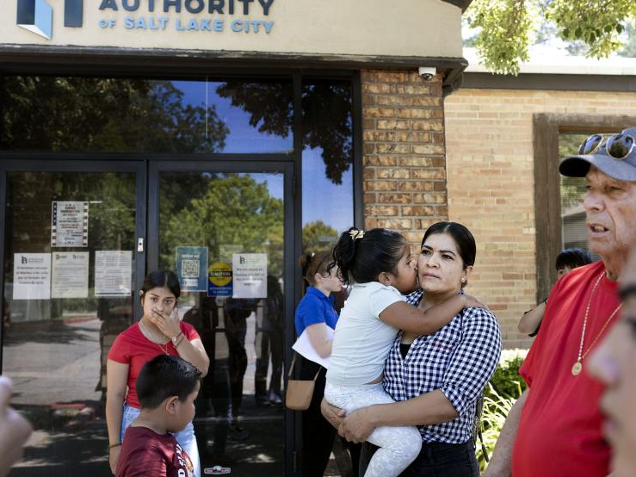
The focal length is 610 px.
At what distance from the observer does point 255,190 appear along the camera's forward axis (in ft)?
17.0

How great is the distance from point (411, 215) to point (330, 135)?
1017 mm

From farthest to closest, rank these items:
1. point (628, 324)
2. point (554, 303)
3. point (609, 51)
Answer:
point (609, 51) → point (554, 303) → point (628, 324)

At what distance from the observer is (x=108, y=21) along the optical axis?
4.72 meters

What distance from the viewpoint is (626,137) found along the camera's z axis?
1.86m

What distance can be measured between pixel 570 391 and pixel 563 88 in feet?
22.2

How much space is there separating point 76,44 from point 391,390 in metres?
3.67

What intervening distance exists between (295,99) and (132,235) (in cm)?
179

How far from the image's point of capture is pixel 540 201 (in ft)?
24.6

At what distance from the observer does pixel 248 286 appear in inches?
203

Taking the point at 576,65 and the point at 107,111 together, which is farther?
the point at 576,65

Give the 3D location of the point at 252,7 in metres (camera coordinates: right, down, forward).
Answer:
(-0.52, -1.84, 4.83)

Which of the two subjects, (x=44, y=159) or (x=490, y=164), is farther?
(x=490, y=164)

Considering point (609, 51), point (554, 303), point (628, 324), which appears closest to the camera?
point (628, 324)

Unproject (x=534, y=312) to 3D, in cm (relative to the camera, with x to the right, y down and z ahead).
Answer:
(175, 59, 486)

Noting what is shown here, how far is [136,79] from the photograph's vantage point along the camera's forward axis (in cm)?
524

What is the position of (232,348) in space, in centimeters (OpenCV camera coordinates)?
(-71, 92, 513)

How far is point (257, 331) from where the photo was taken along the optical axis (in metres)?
5.13

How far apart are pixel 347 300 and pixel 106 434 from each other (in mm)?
2991

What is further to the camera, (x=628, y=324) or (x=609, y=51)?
(x=609, y=51)

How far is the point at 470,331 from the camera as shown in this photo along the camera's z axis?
8.26ft

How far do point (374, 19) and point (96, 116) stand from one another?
2.47 m

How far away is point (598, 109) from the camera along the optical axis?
7614 millimetres
